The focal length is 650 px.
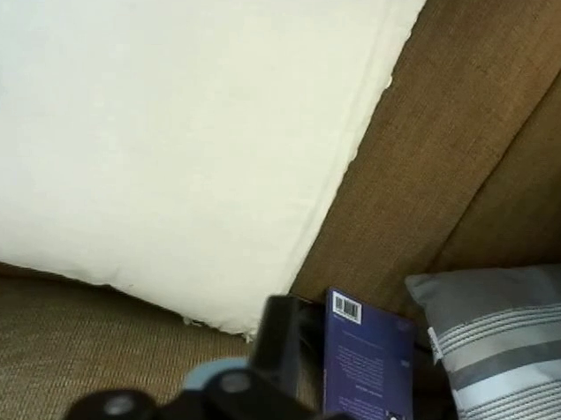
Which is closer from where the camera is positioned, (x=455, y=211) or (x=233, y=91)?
(x=233, y=91)

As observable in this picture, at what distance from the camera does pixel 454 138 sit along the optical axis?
82.1cm

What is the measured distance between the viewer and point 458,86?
789 millimetres

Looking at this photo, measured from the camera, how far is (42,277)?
2.637 feet

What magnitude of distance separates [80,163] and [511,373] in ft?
1.82

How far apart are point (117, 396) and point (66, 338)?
0.66 metres

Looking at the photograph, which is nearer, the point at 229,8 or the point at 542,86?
the point at 229,8

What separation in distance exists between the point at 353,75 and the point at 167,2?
0.19 meters

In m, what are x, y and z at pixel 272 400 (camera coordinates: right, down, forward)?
(-0.001, 0.032, 0.109)

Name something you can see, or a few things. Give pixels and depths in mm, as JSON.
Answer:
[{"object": "sofa", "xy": [457, 98], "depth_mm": 796}]

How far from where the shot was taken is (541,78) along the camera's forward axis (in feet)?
2.65

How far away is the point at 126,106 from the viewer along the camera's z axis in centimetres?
62.1

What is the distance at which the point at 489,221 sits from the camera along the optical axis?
0.89 meters

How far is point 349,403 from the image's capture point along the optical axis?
0.82m

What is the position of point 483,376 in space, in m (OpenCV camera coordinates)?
(0.258, 0.212, 0.793)

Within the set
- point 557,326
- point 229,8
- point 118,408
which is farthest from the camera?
point 557,326

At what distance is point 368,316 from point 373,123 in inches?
11.42

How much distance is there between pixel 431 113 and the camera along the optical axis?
802mm
